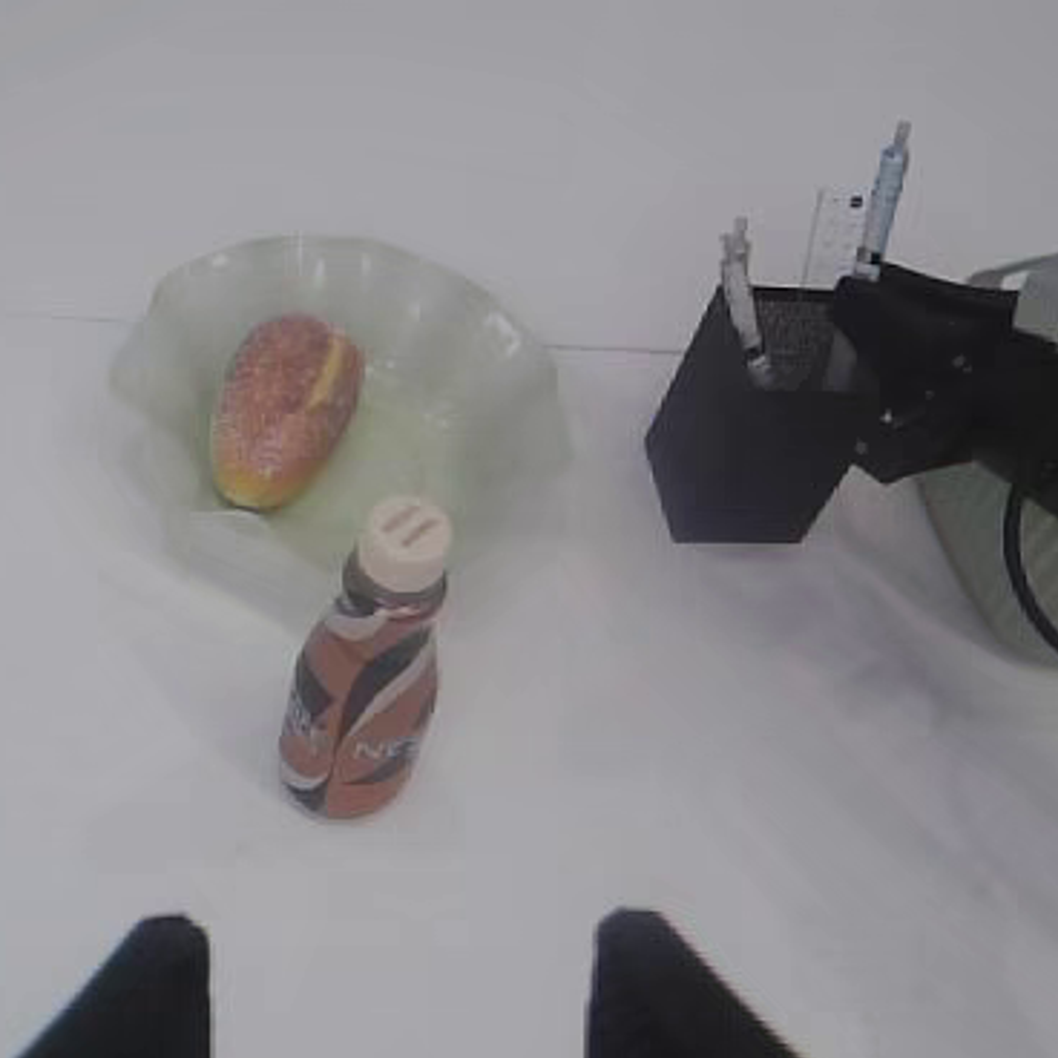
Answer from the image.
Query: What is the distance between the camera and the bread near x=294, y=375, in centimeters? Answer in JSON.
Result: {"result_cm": 65.9}
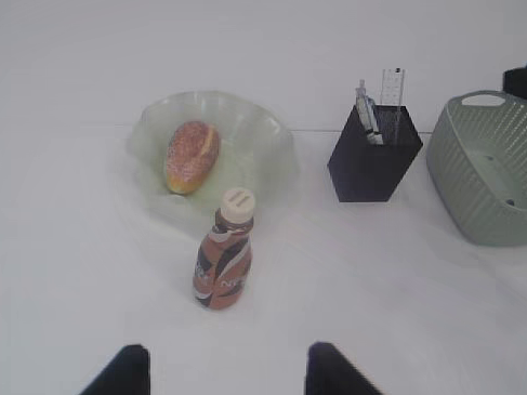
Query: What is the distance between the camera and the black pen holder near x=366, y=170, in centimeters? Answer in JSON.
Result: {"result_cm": 66.8}
